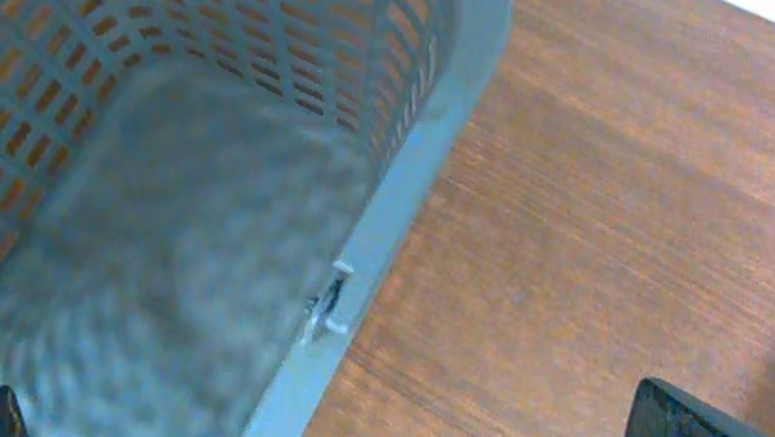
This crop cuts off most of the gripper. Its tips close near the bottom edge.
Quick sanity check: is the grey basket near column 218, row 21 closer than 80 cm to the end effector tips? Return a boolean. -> true
